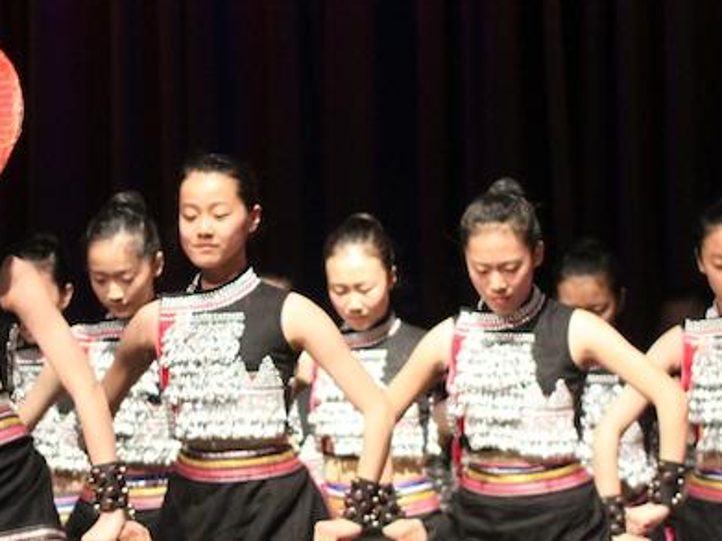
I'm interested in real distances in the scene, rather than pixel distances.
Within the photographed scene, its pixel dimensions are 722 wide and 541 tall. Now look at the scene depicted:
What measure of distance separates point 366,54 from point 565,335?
15.2ft

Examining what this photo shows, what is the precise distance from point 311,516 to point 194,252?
71 centimetres

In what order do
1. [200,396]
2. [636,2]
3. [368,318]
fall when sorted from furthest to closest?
[636,2] > [368,318] > [200,396]

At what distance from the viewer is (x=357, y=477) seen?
33.2ft

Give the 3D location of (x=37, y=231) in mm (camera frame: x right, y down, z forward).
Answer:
(-1108, -133, 14658)

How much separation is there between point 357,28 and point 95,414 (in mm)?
5754

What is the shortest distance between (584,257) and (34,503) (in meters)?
3.97

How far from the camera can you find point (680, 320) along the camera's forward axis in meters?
13.8

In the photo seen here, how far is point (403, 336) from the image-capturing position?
12.6 m

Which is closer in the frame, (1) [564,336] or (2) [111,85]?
(1) [564,336]

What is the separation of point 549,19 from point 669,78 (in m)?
0.47

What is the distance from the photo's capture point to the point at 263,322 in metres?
10.2

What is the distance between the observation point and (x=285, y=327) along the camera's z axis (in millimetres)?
10225

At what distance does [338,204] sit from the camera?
1500cm

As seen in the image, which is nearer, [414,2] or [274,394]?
[274,394]

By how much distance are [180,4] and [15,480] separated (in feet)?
18.5

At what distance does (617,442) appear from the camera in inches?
431

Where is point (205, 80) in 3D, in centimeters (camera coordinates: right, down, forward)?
(-55, -67, 1507)

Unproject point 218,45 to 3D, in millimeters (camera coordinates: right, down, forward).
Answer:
(-506, -801, 15225)

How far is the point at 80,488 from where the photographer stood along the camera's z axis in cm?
1277

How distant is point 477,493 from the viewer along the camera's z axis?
34.7 feet

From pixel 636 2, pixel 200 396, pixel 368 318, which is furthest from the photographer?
pixel 636 2

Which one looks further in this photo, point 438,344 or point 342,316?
point 342,316
